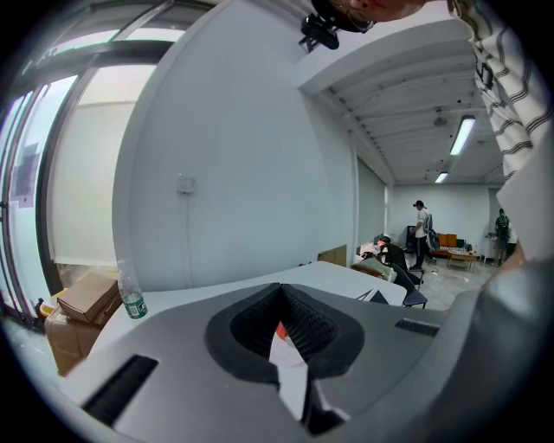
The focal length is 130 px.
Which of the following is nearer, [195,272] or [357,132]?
[195,272]

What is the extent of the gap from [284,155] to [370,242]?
3.105 metres

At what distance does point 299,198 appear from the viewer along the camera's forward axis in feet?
3.405

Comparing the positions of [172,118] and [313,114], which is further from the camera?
[313,114]

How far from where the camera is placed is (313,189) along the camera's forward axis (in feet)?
3.725

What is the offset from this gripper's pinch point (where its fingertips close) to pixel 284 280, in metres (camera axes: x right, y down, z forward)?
(0.027, 0.273, 0.554)

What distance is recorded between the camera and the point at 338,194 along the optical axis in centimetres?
140.8

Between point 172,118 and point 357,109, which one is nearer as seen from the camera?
point 172,118

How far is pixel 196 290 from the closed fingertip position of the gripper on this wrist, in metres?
0.628

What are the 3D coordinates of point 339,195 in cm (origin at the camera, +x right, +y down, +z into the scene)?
(72.3, -28.4, 143.1)

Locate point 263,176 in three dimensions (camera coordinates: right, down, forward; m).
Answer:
(-0.094, -0.291, 0.830)

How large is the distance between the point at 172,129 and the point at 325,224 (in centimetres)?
140.1

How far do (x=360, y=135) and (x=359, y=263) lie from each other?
1932mm

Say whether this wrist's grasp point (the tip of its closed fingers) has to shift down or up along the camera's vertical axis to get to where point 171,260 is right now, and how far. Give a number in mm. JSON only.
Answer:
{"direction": "down", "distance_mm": 153}

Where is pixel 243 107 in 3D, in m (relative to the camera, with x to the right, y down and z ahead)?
(-0.228, -0.752, 0.698)

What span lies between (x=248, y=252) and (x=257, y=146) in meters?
0.687

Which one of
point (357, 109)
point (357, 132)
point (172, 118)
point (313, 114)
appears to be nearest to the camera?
point (172, 118)

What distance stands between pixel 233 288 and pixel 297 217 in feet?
2.253

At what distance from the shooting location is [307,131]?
106.6 cm

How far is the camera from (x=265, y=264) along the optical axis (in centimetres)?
86.7

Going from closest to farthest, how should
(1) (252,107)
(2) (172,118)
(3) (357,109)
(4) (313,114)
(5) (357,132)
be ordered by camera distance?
(2) (172,118) < (1) (252,107) < (4) (313,114) < (3) (357,109) < (5) (357,132)

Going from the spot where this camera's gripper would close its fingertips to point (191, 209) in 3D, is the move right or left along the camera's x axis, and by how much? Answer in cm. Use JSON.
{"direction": "left", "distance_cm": 44.7}

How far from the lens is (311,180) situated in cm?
111.2

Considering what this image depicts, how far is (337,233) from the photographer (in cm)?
143.2

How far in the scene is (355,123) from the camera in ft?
5.022

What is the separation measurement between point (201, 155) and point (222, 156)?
11.5 cm

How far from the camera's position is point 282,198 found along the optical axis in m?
0.932
